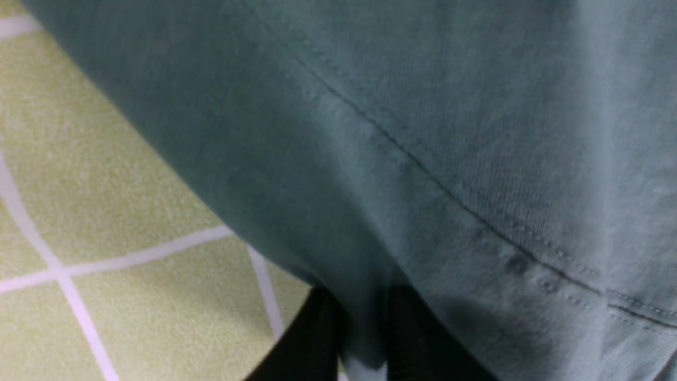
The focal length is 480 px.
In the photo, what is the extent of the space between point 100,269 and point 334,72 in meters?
0.064

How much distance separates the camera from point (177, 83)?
9.1 cm

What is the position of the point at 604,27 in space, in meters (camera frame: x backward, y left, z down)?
(-0.105, -0.056, -0.037)

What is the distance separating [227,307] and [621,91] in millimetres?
105

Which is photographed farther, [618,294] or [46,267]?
[618,294]

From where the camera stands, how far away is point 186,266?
0.107 meters

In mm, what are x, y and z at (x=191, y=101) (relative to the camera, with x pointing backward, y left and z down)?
(-93, 30, -19)

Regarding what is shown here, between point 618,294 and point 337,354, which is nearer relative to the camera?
point 337,354

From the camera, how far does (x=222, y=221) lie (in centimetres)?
10.5

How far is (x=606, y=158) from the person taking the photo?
0.387 feet

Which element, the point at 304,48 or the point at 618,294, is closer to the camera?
the point at 304,48

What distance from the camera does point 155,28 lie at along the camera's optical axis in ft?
0.282

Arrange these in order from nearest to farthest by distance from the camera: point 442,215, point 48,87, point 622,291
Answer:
point 48,87 → point 442,215 → point 622,291

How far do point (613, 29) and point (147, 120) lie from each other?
10.1 centimetres

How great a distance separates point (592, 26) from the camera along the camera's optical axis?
0.337ft

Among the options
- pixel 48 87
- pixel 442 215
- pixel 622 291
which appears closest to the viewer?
pixel 48 87

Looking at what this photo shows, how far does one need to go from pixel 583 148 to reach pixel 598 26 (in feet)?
0.088

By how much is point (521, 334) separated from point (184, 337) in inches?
3.26

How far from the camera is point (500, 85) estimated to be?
0.102m

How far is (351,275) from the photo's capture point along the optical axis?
0.107 metres

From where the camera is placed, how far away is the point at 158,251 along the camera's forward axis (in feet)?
0.342

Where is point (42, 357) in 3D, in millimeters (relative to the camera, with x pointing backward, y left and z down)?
(-106, 68, 35)

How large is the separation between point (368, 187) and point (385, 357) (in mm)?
43
